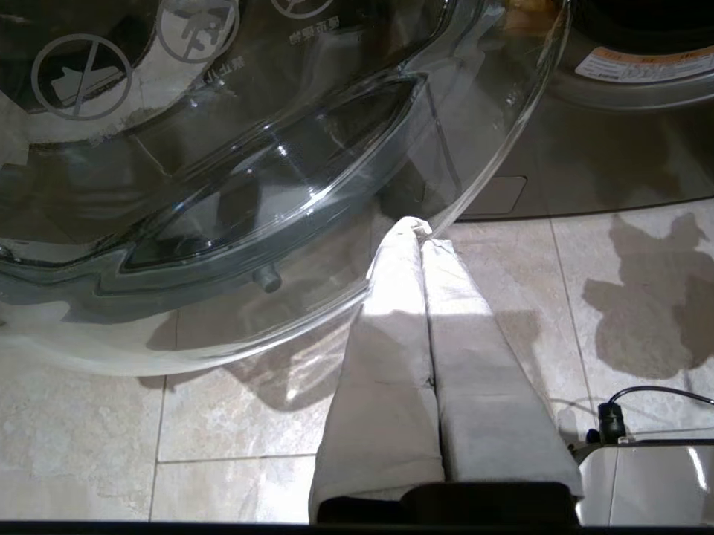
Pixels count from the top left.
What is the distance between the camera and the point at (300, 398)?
Close to 29.7 inches.
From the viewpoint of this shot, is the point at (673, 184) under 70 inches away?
yep
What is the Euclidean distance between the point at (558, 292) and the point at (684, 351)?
They're about 8.7 inches apart.
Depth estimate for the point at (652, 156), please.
28.4 inches or so.
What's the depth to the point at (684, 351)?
Roughly 30.2 inches.
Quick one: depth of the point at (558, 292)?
Close to 32.1 inches.
